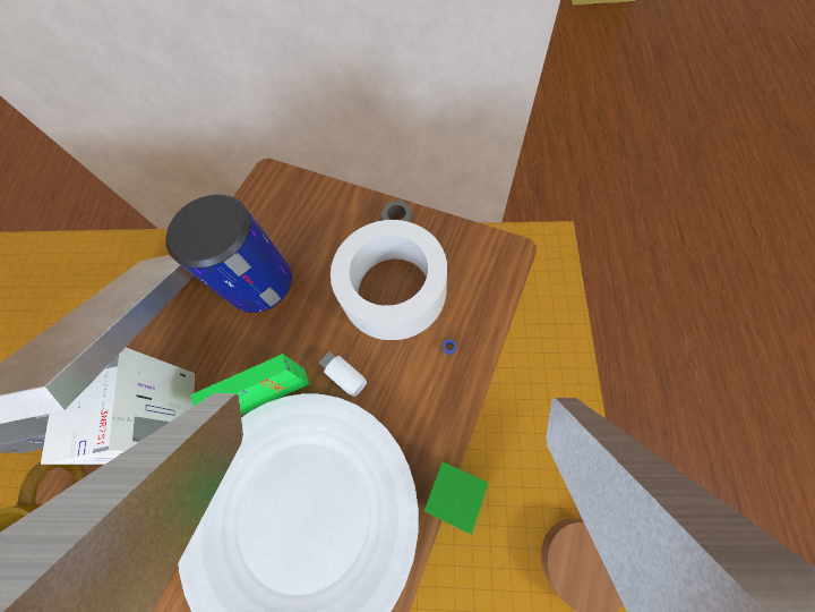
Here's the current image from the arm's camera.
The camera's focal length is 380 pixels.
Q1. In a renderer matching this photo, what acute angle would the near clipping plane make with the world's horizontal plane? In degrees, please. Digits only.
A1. 23

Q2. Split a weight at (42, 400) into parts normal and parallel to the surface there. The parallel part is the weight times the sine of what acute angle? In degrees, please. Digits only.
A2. 52

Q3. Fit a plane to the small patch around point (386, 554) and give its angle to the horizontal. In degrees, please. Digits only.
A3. 20

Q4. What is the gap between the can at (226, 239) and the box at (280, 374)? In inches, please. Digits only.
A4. 3

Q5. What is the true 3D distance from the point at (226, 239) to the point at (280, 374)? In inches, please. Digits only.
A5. 5

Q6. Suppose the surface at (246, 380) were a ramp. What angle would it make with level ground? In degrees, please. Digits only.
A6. 0

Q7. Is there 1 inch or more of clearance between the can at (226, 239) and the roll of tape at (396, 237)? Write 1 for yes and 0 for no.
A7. 1

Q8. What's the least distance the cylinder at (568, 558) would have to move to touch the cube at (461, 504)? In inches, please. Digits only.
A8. 2

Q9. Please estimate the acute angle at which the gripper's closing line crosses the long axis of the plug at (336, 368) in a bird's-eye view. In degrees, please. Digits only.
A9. 40

